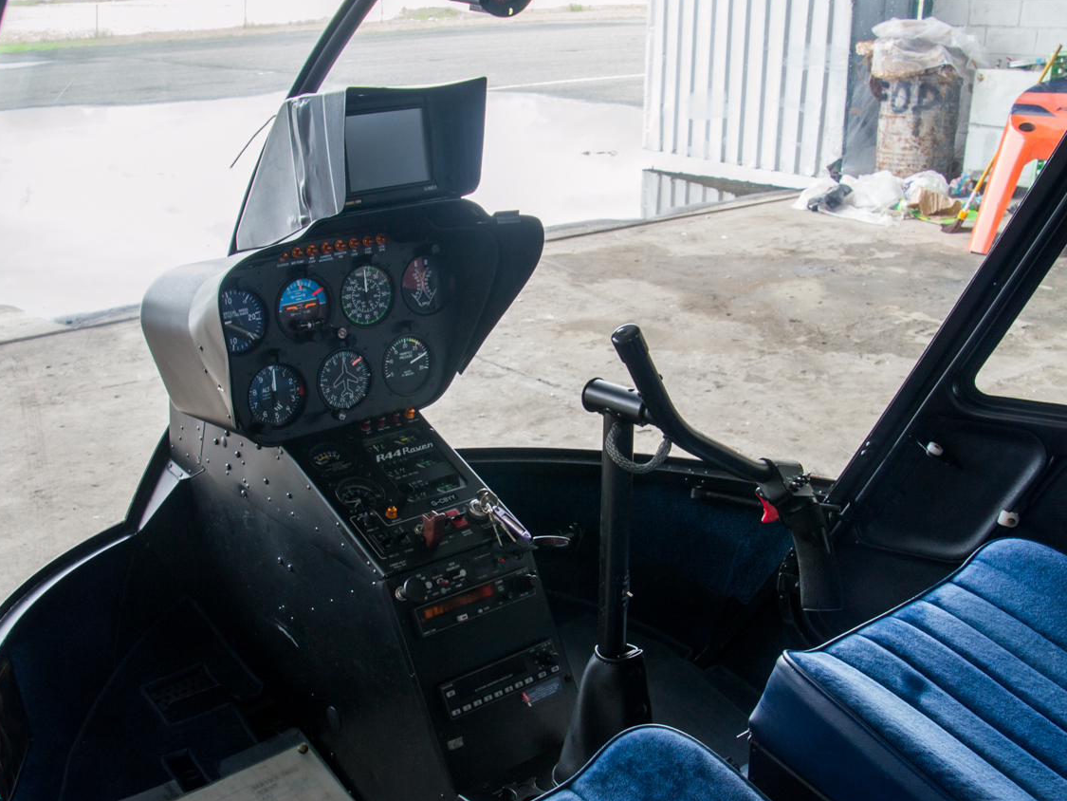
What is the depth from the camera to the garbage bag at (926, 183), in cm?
641.4
